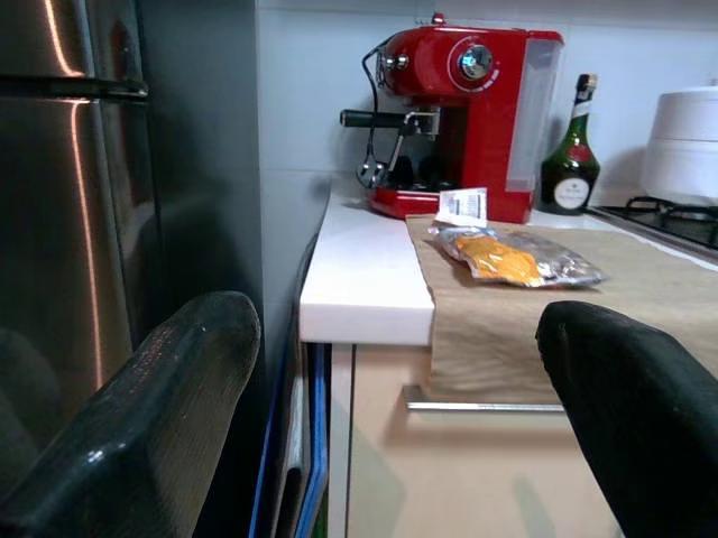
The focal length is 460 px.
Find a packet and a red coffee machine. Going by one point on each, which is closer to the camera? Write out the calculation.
Packet: at (519, 258), depth: about 41.7 cm
Red coffee machine: at (475, 84), depth: about 62.1 cm
Comparison: 41.7 < 62.1
Answer: packet
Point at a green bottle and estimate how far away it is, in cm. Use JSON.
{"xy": [569, 170], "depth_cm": 77.6}
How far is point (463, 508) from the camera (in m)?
0.455
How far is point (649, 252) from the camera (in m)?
0.571
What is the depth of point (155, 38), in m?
0.341
